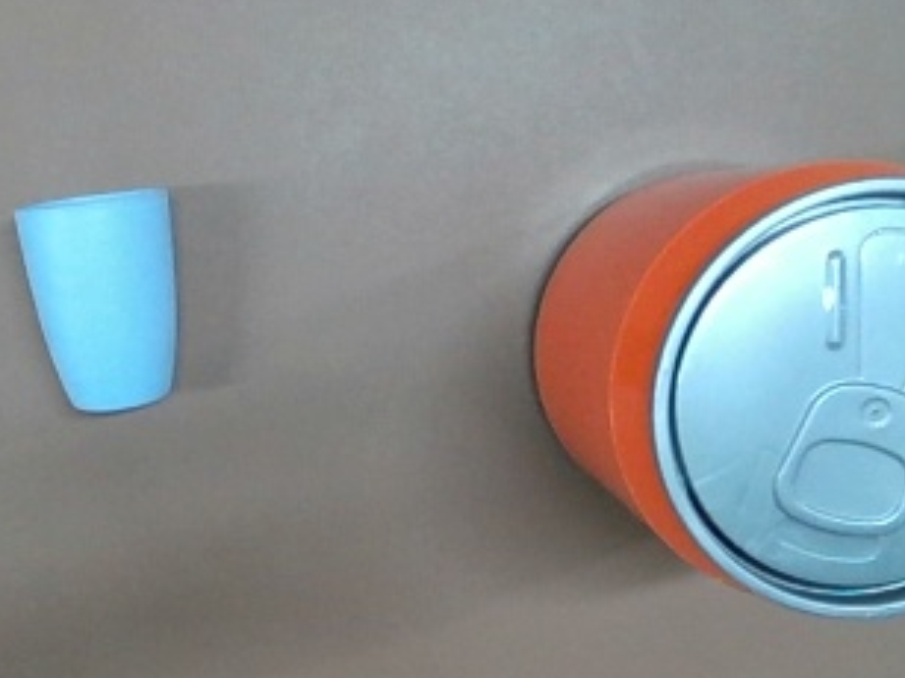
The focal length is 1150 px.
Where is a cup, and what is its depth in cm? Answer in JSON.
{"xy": [98, 252], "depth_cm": 55.4}
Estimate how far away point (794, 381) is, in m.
0.43
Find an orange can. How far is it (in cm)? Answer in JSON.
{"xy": [823, 369], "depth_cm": 42.6}
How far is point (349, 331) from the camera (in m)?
0.63
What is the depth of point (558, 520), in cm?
64.2
